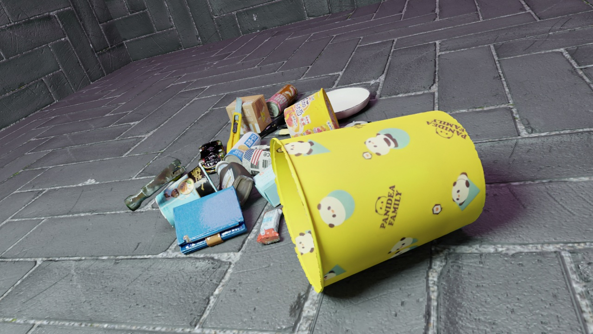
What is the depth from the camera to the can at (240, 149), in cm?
110.4
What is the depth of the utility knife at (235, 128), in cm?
118.8
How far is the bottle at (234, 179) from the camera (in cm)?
96.2
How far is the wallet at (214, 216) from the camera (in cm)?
82.9
